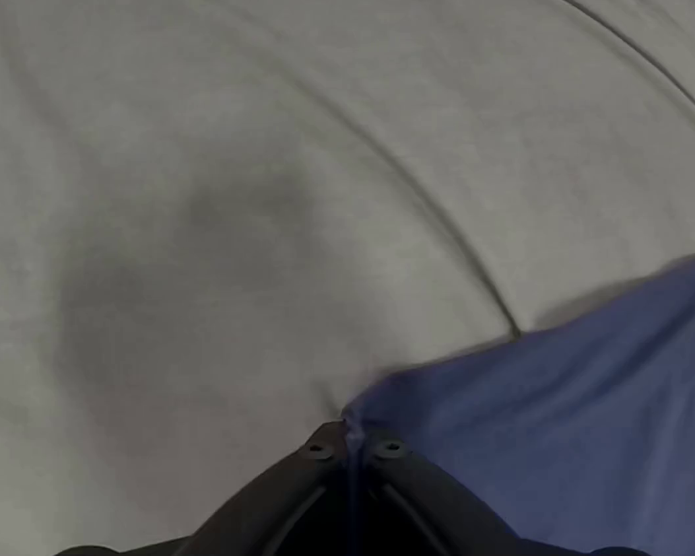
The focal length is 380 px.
If you stretched a string from point x=46, y=347 straight to point x=280, y=424, how long would it be?
1. 18 cm
2. 10 cm
2.
Given point x=637, y=7 and point x=46, y=347, return the one farther from the camera.
1. point x=46, y=347
2. point x=637, y=7
2.
What depth does the camera see point x=280, y=424 at?
1. 12 cm
2. 54 cm
3. 25 cm
1.
